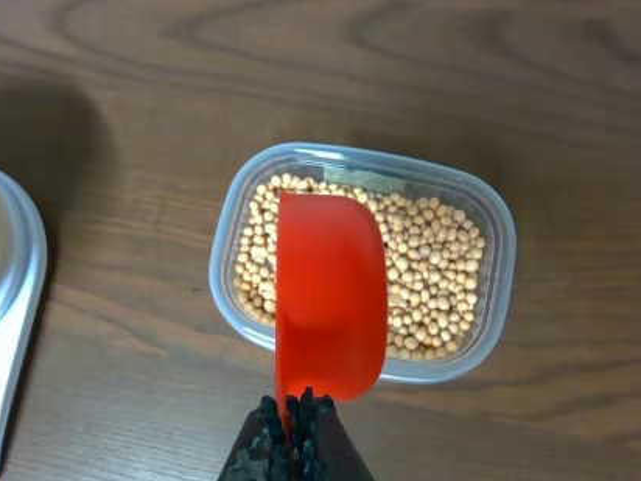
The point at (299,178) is 5.4 cm above the table.
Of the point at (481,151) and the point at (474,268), the point at (474,268) is higher.
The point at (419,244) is 5.1 cm above the table.
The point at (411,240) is 5.1 cm above the table.
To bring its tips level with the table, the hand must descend 24.6 cm.
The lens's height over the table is 34.4 cm.
